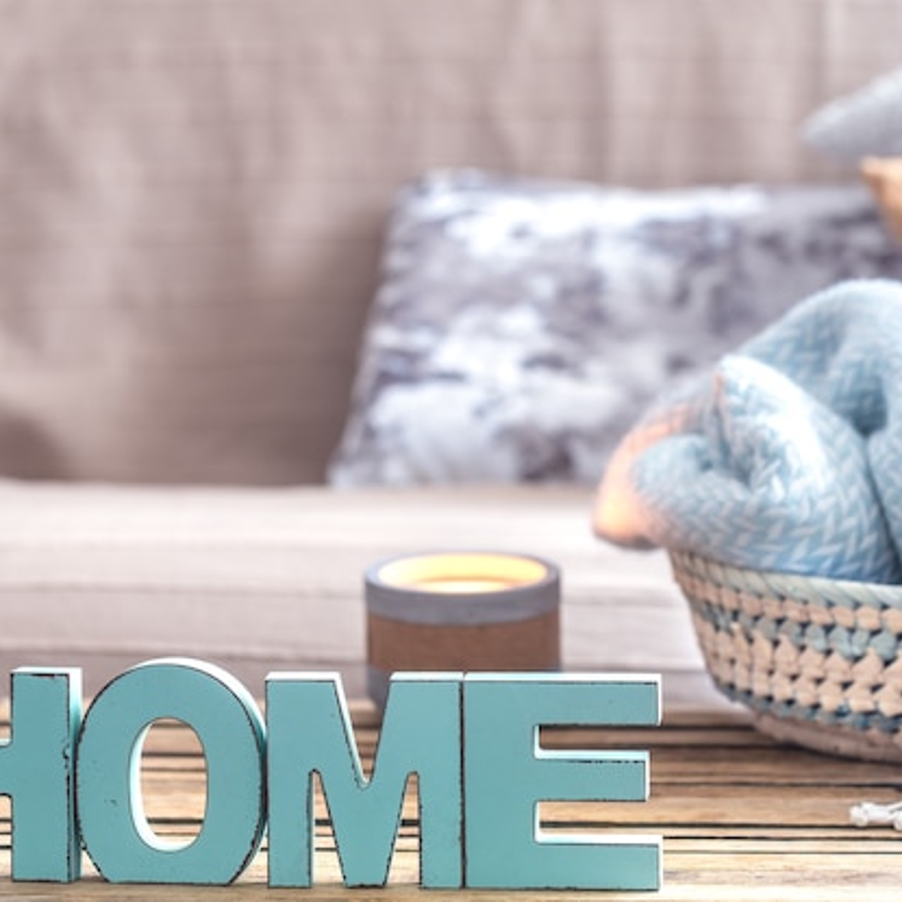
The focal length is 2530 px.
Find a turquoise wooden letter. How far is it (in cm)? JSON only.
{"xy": [122, 779], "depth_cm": 129.8}
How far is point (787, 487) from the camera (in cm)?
142.6
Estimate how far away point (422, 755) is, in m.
1.290
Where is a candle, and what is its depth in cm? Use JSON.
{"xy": [461, 616], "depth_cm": 152.9}
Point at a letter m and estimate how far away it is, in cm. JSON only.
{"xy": [355, 794], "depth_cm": 129.2}
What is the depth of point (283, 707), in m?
1.289
